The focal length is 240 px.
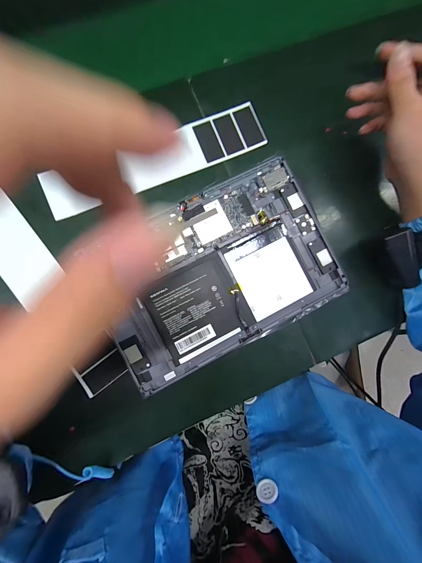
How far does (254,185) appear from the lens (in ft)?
0.878

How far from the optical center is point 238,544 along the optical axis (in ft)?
0.597

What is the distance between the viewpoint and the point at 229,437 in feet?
1.048

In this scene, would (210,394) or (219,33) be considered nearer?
(210,394)

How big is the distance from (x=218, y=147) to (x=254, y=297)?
0.190 m

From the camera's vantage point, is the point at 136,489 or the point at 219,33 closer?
the point at 136,489

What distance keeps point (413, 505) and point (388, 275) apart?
21.4 centimetres

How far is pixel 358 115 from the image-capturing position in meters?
0.281

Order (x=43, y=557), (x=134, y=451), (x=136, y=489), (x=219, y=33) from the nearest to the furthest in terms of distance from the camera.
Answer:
(x=43, y=557), (x=136, y=489), (x=134, y=451), (x=219, y=33)

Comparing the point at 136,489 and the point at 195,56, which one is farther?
the point at 195,56

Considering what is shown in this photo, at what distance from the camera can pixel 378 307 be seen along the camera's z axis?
304 millimetres

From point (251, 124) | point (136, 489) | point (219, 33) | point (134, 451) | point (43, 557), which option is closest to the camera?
point (43, 557)

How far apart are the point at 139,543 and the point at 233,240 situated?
280 millimetres

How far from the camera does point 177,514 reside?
0.661 feet

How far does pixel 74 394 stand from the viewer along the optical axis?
0.264 metres

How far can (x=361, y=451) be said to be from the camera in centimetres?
22.3

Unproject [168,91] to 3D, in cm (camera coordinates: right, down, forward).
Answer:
(-5.4, -23.9, 29.8)

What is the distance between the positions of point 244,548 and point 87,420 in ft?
0.631

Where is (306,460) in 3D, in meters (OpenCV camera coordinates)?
(0.090, 0.169, 0.221)

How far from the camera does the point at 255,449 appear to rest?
0.869 feet

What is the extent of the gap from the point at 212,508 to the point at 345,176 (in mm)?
419

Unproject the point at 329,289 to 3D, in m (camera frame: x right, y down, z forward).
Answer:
(0.135, 0.009, 0.270)

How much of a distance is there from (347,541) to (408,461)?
0.288 ft
